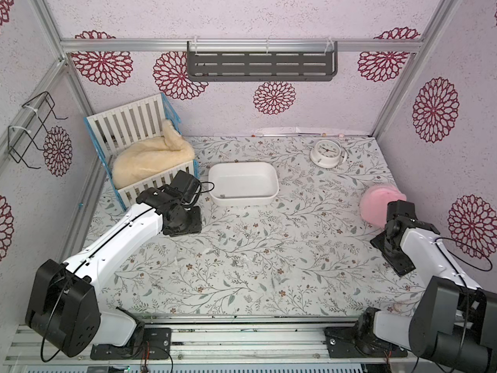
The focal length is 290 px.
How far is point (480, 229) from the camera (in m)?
0.773
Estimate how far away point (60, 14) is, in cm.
88.5
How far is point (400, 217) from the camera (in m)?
0.652
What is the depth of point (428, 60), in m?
0.959
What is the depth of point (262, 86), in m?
1.113
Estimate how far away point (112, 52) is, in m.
0.989
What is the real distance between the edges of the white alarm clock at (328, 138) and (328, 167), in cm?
12.4
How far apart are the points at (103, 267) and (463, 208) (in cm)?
95.0
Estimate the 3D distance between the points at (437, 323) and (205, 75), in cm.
93.9
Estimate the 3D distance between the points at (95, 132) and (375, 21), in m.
1.004
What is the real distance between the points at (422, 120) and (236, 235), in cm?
75.3
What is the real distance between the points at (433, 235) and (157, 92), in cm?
95.4
